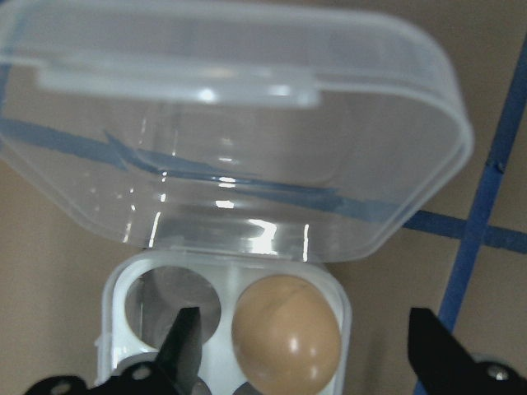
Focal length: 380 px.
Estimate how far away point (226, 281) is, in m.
0.156
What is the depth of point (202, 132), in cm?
17.3
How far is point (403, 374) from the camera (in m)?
0.196
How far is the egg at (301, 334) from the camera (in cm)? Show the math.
Real size ≈ 4.0 cm
Opposite edges: (231, 334), (340, 334)
Size in the image = 340 - 231 = 109 px
Distance = focal length · real size / size in the image = 380 · 4.0 / 109 = 13.9 cm
